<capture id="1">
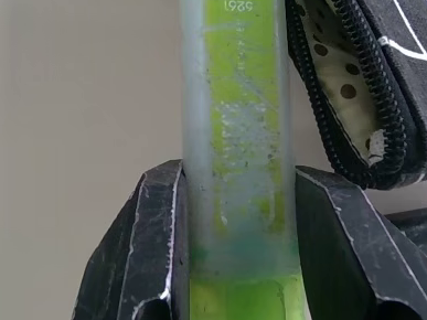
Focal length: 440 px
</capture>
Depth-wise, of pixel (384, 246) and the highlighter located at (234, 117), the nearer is pixel (384, 246).
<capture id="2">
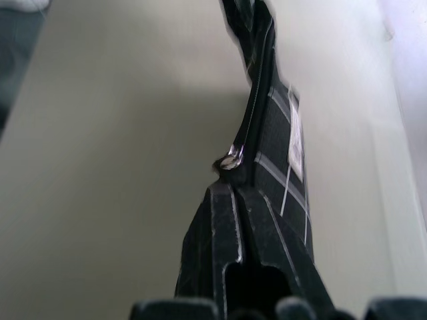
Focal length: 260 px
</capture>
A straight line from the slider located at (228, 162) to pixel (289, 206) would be 3 cm long.
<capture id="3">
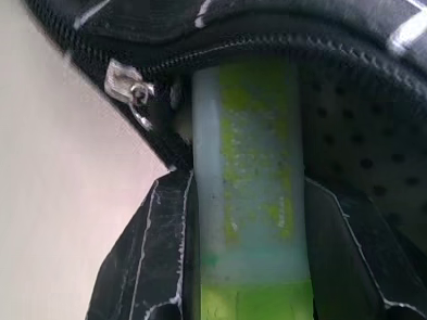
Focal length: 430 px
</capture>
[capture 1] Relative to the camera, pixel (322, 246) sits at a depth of 8 cm.
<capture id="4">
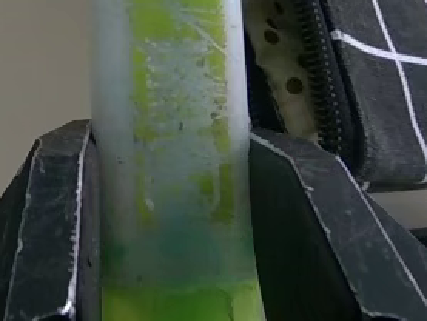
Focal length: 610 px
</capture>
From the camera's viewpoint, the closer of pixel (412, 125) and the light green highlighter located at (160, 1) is the light green highlighter located at (160, 1).
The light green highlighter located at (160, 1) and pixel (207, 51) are 1 cm apart.
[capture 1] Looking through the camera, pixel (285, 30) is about 10 cm away.
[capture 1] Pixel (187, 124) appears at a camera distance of 10 cm.
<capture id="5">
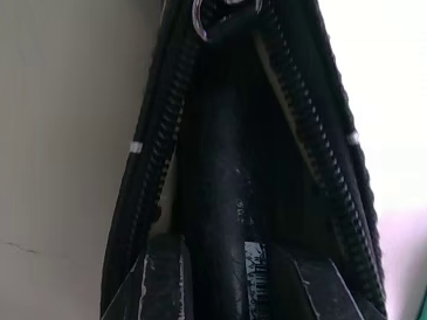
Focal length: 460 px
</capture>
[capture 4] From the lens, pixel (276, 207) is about 9 cm away.
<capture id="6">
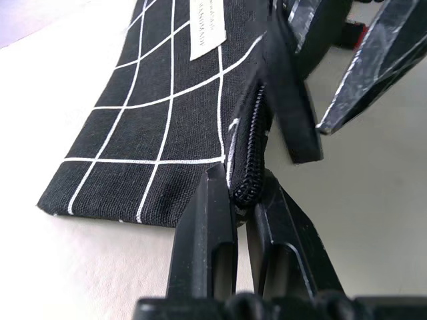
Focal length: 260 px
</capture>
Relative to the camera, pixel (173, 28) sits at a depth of 19 cm.
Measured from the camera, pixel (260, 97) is 8 cm away.
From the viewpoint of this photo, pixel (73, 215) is 14 cm away.
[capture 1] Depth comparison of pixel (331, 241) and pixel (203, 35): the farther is pixel (203, 35).
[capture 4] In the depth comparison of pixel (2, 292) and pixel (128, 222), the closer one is pixel (2, 292).
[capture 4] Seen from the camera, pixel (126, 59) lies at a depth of 9 cm.
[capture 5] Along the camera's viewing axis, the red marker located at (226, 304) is 9 cm out.
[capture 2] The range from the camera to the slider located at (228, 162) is 10 cm.
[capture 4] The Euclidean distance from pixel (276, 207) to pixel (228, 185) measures 1 cm.
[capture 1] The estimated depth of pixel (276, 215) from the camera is 9 cm.
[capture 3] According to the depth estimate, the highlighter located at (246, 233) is 9 cm from the camera.
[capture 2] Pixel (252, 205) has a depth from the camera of 7 cm.
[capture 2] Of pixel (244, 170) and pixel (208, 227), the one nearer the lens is pixel (208, 227).
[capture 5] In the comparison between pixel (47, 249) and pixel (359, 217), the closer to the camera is pixel (359, 217).
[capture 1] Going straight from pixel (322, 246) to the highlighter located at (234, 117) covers 3 cm.
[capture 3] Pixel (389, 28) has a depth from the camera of 6 cm.
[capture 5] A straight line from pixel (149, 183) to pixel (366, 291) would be 4 cm long.
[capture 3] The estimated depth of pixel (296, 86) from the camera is 9 cm.
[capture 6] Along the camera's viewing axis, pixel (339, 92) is 7 cm out.
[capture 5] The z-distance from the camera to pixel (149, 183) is 9 cm.
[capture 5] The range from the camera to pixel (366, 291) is 8 cm.
